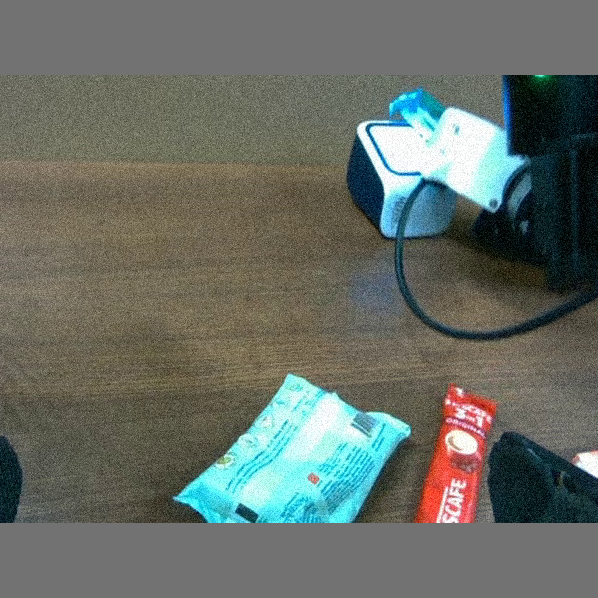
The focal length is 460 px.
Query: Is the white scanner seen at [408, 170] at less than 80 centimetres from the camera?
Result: Yes.
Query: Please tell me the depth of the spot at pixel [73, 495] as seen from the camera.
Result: 22.9 centimetres.
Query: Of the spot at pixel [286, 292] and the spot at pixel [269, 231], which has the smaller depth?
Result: The spot at pixel [286, 292].
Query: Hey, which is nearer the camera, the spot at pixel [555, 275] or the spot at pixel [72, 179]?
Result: The spot at pixel [555, 275].
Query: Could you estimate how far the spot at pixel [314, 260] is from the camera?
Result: 44.5 centimetres.
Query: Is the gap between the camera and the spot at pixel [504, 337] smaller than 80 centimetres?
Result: Yes.
